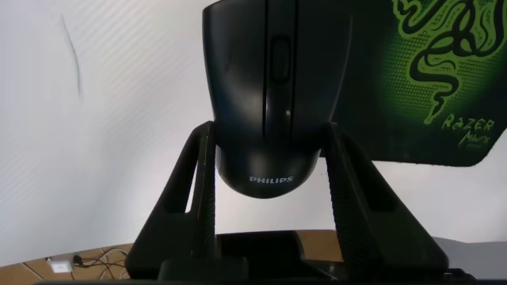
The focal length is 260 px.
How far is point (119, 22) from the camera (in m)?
0.197
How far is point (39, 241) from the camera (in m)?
0.286
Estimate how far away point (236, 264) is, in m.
0.062
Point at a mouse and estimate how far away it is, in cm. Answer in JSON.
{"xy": [277, 40], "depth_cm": 9.4}
